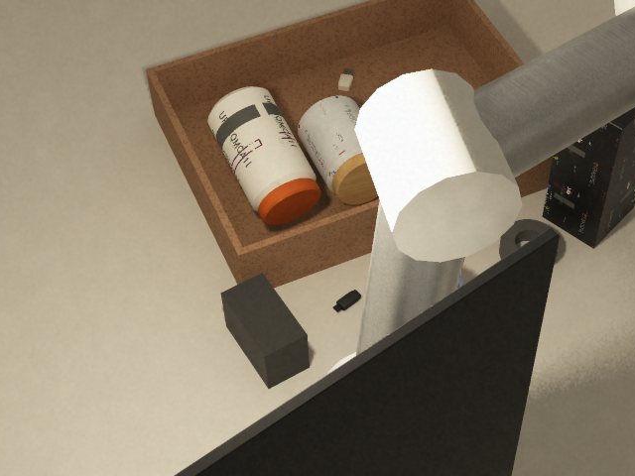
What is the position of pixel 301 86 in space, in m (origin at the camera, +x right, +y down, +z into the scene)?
(-0.020, -0.185, 1.450)

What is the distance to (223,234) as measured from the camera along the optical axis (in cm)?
124.1

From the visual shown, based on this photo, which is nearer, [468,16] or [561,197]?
[561,197]

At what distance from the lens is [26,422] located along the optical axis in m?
1.172

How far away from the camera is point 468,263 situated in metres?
1.275

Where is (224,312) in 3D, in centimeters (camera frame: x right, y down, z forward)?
(-9.5, 7.7, 121.2)

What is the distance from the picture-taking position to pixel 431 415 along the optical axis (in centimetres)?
73.7

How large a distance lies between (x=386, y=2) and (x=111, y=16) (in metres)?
0.368

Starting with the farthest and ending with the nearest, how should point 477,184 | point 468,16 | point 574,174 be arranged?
point 468,16, point 574,174, point 477,184

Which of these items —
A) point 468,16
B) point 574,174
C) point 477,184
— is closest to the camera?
point 477,184

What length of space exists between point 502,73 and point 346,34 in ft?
0.649

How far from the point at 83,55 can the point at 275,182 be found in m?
0.422

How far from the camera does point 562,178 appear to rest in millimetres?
1246

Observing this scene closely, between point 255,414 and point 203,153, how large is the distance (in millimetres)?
356

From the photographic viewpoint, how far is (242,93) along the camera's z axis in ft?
4.102

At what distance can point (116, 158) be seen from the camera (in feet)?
4.559

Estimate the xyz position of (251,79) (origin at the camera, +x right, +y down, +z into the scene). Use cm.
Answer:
(-8.0, -19.3, 144.2)

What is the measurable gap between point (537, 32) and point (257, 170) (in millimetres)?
482

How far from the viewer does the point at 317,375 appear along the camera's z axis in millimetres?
1194

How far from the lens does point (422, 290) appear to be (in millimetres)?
835

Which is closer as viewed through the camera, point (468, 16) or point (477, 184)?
point (477, 184)

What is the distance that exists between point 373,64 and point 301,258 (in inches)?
13.30
